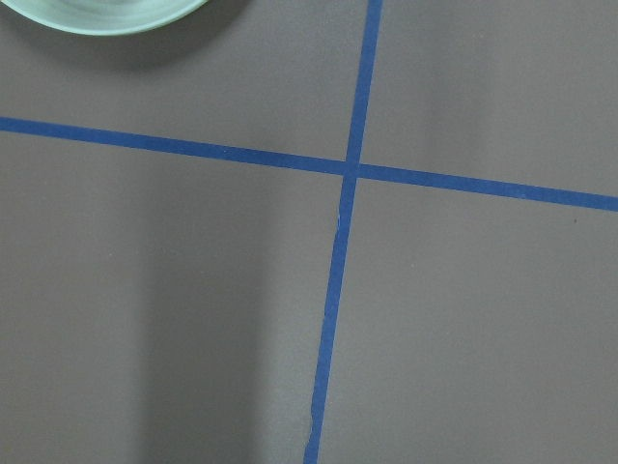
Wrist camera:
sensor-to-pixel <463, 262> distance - 32.5 centimeters
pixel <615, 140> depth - 31.7 centimeters
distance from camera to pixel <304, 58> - 31.9 centimeters
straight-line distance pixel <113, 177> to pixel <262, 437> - 22.3 centimeters
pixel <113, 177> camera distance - 32.6 centimeters
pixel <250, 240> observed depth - 32.7 centimeters
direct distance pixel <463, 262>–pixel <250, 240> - 15.6 centimeters
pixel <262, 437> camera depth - 33.5 centimeters
